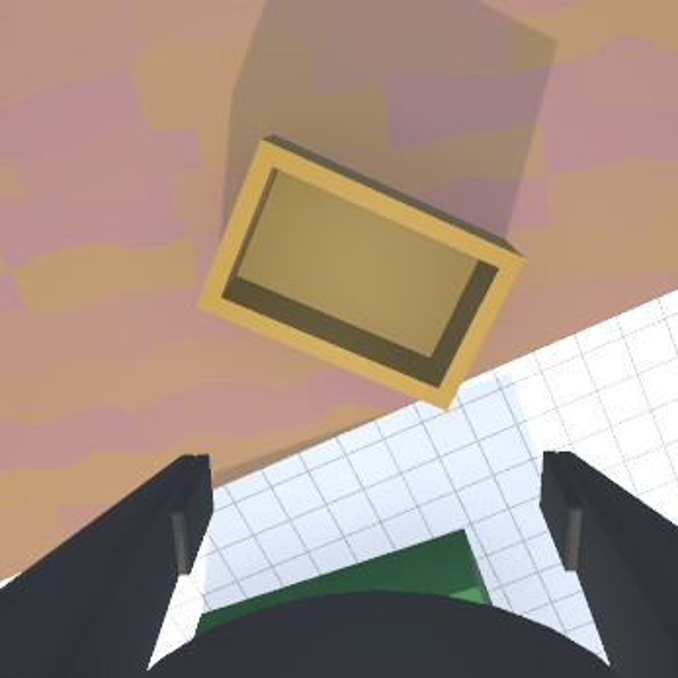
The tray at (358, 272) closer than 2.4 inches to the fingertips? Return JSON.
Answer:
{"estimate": false}
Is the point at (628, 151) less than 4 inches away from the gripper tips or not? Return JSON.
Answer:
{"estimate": false}
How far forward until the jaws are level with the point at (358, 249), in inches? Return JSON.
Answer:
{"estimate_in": 5.8}
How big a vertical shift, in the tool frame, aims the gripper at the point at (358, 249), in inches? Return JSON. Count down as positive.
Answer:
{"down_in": -0.6}
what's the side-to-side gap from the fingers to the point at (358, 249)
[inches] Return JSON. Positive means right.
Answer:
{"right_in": -0.2}
